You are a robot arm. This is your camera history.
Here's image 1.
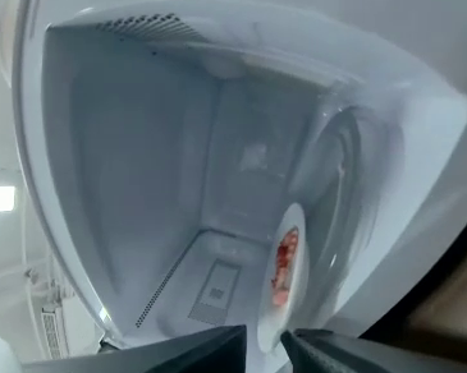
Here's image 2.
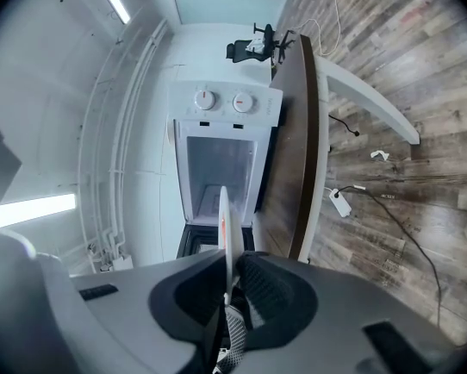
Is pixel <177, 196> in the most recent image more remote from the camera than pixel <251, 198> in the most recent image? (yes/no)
yes
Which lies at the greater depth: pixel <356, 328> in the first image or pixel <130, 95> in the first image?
pixel <130, 95> in the first image
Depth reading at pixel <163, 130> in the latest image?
214.9cm
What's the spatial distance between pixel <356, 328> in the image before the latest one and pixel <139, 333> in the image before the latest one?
22.2cm
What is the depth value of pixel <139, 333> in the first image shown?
17.2cm
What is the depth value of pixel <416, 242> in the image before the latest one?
5.3cm
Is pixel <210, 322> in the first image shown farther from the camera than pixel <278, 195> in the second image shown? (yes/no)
no
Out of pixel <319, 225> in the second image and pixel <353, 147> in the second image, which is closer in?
pixel <353, 147> in the second image
